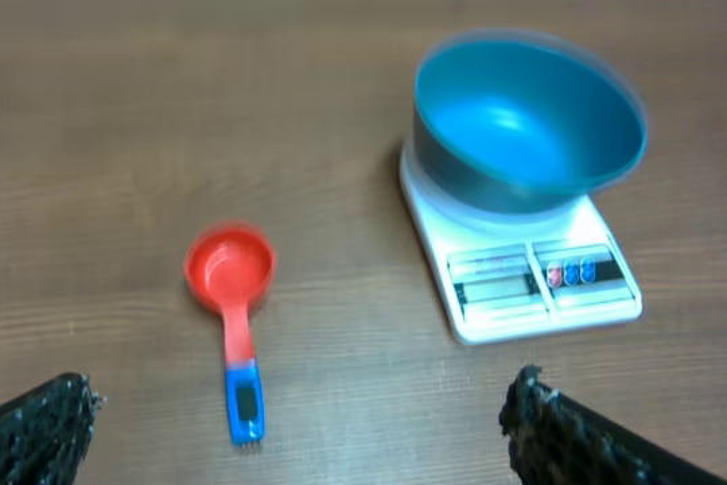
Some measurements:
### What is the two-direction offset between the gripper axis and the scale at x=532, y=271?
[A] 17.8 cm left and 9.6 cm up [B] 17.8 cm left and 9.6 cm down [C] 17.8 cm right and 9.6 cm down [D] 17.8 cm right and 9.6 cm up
C

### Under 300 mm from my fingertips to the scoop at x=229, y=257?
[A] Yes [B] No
A

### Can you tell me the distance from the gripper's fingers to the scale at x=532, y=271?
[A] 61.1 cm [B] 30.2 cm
B

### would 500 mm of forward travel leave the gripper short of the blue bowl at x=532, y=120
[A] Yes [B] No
B

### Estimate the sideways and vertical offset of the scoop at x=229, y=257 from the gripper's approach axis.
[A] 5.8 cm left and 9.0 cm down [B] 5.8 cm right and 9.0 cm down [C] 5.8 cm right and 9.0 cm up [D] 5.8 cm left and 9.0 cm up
A

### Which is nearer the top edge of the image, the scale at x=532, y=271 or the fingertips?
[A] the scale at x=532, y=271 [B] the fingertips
A

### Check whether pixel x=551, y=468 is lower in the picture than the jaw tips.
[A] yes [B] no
A

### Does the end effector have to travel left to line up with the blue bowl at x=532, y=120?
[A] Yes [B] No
B

